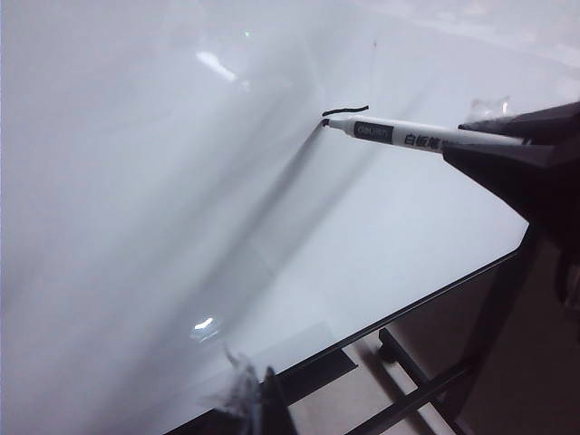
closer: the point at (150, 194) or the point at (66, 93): the point at (66, 93)
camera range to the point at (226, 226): 12.1 inches
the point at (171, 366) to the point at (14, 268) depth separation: 4.9 inches
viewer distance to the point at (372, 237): 16.2 inches
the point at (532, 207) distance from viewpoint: 8.0 inches
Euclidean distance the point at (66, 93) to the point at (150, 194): 3.0 inches
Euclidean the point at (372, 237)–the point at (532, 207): 8.4 inches
